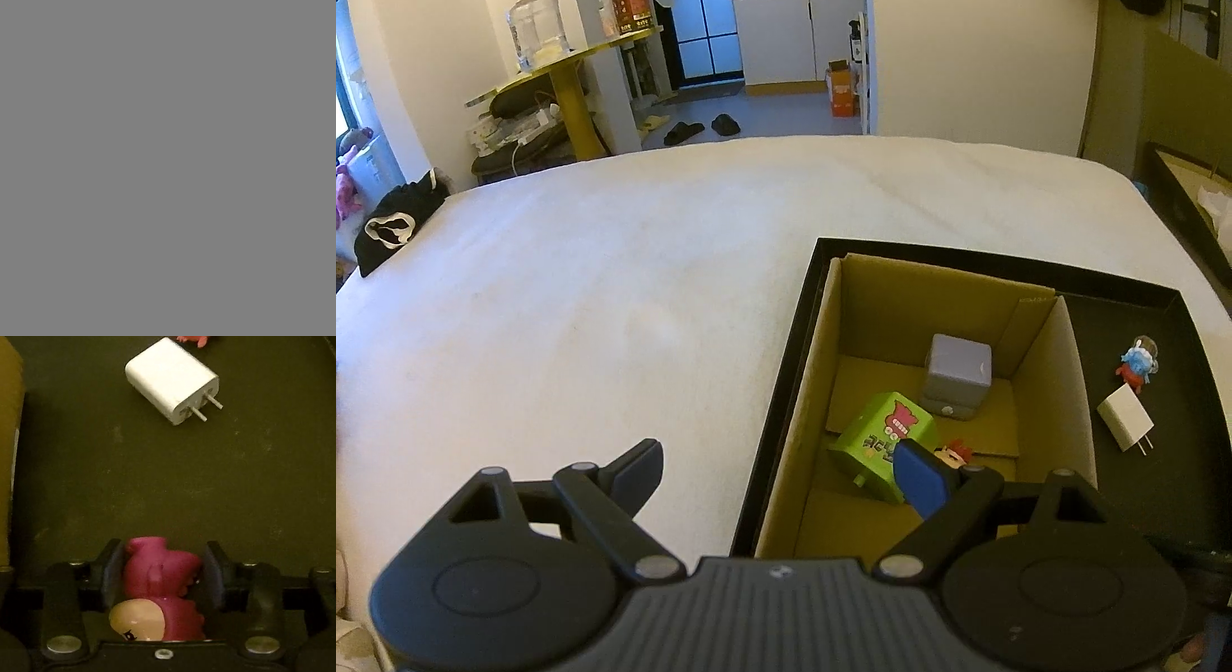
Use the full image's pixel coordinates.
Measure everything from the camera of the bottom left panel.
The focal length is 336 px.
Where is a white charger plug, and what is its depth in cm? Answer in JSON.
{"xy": [172, 388], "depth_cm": 18.7}
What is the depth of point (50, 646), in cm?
5.4
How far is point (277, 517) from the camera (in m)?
0.162
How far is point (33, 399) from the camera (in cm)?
22.5
